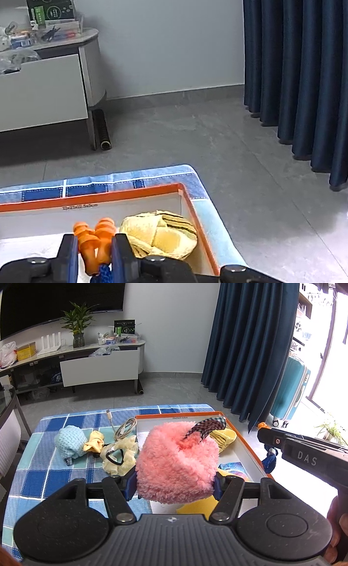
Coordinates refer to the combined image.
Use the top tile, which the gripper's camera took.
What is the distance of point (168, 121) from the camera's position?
5.055 ft

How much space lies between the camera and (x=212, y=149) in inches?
51.82

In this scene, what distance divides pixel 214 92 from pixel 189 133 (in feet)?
1.141

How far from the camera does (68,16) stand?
1330mm

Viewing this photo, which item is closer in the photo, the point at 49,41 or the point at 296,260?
the point at 296,260

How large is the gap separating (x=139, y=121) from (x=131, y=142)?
18.0 cm

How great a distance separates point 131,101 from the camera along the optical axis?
1633mm

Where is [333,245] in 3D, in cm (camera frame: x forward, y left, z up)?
(83.3, -41.0, -24.7)

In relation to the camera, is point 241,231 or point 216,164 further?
point 216,164

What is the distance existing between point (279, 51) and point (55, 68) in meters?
0.777

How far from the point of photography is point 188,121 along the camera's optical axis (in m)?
1.534

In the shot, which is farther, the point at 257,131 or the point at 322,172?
the point at 257,131

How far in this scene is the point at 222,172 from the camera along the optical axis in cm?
117.7

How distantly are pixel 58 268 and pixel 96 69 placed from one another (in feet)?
4.102

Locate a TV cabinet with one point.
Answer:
(11, 96)

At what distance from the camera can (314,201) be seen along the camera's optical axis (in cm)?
100.3

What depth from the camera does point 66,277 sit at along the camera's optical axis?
0.089 meters

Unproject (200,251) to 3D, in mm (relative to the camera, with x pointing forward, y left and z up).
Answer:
(309, -25, -94)
